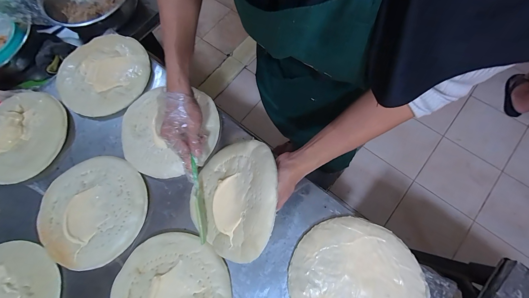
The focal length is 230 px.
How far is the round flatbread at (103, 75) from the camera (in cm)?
53.4
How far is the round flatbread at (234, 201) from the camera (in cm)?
39.0
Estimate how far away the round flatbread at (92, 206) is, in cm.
43.9
